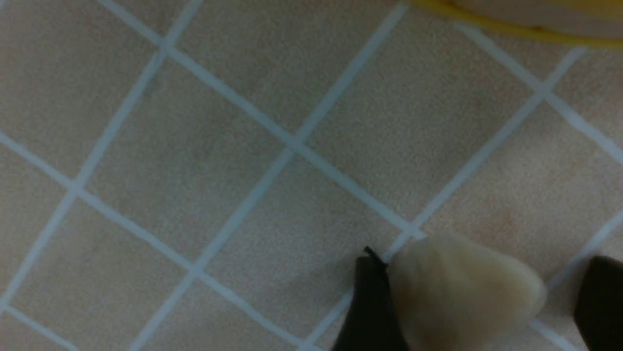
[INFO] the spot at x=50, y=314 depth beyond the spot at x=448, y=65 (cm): 2.3
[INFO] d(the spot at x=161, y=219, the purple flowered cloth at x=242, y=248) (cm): No purple flowered cloth in this image.
